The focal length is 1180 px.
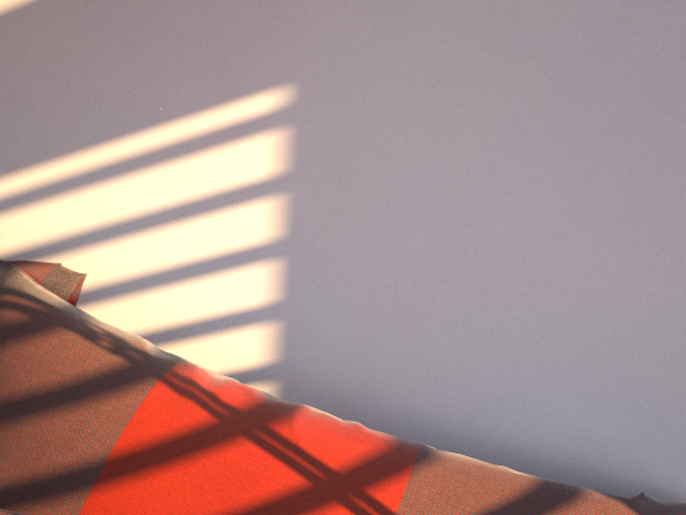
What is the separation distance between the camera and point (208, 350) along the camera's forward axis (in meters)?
1.35

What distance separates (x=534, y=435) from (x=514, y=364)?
0.25 feet

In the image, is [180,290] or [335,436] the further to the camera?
[180,290]

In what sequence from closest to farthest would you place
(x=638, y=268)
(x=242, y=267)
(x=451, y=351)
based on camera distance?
(x=638, y=268), (x=451, y=351), (x=242, y=267)

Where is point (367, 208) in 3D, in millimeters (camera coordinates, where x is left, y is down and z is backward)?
(-26, -50, -1238)

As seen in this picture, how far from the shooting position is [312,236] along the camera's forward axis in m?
1.27

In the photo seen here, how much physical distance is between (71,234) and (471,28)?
0.54m

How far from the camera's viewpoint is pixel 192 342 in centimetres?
135

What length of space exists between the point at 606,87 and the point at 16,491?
65 centimetres

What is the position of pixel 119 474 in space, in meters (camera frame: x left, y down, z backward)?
(0.20, 0.19, -1.02)

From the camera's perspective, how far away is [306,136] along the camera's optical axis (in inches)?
49.3

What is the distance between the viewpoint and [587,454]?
1.19 meters

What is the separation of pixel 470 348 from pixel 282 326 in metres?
0.22

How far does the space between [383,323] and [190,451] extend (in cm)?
30

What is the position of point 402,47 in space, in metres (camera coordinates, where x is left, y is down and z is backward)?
(-0.06, -0.21, -1.19)

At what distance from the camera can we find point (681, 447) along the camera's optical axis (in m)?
1.15

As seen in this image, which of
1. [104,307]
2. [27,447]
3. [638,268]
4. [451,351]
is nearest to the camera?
[27,447]

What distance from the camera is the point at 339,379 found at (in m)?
1.29

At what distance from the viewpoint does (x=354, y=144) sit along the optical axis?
123cm

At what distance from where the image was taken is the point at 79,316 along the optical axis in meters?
1.19

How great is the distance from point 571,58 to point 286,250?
1.19ft

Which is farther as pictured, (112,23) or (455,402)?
(112,23)

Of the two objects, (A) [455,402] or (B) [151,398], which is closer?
(B) [151,398]
